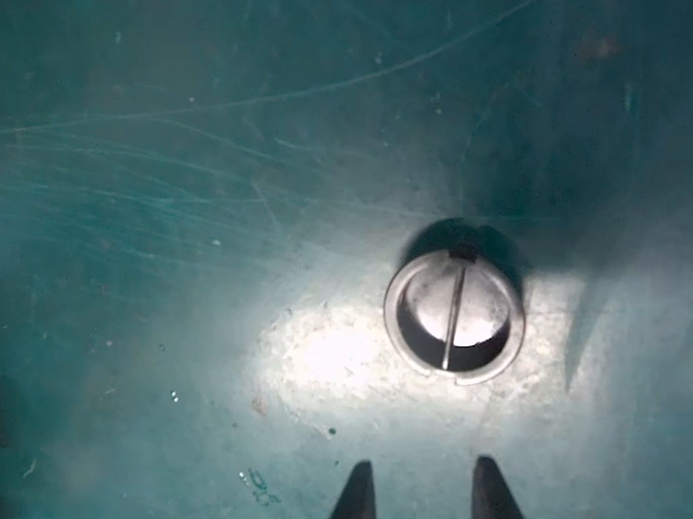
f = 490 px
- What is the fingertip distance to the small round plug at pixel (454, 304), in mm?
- ~43 mm
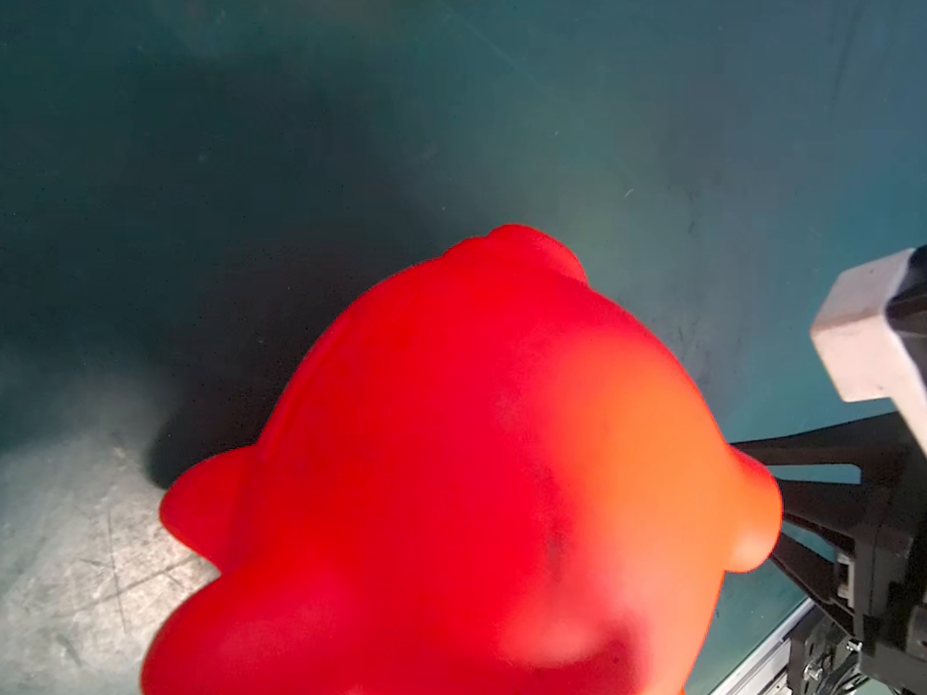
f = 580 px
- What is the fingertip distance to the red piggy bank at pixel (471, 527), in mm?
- ~30 mm
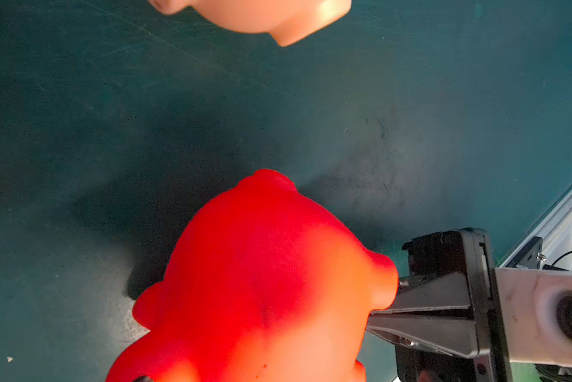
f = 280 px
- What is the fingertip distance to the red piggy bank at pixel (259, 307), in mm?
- ~20 mm
